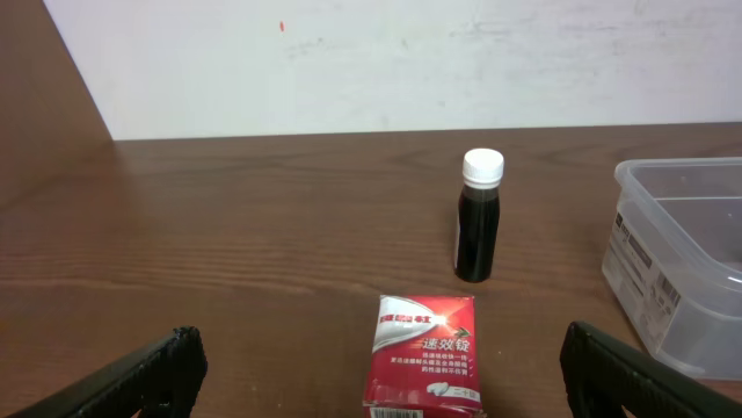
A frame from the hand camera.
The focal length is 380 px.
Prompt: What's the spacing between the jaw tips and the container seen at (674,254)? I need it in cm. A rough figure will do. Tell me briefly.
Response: My estimate: 23 cm.

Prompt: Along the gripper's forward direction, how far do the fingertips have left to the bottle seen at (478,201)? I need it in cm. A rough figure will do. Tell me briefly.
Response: Roughly 19 cm.

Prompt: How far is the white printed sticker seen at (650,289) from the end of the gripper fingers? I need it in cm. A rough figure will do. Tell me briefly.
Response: 25 cm away.

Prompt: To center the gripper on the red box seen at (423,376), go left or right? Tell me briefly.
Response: The red box seen at (423,376)? right.

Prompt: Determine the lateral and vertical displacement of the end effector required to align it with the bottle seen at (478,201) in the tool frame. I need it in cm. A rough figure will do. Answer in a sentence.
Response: Go 8 cm right and 5 cm down.

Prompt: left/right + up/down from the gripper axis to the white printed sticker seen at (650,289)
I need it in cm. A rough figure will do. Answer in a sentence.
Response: You'd move 19 cm right and 9 cm down.

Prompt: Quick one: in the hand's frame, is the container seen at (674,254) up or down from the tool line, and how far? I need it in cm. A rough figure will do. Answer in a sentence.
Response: The gripper should go 5 cm down.

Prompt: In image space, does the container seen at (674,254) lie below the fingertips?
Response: No.

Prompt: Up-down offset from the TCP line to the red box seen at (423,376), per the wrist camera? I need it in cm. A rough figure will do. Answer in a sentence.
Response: It's 9 cm down.

